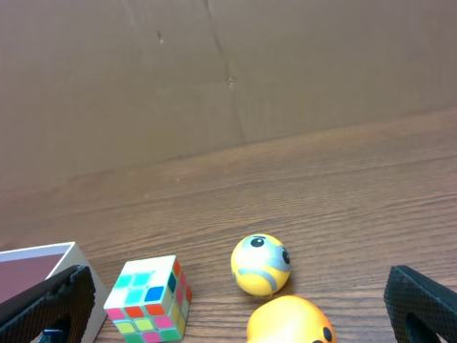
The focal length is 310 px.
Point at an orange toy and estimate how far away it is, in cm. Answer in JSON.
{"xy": [288, 320], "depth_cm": 21.1}
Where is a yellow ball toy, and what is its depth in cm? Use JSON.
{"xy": [260, 255], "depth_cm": 28.0}
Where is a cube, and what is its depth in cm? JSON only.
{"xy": [148, 303], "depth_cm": 26.2}
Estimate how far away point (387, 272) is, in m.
0.291
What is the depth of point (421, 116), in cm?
54.3
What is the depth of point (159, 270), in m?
0.294
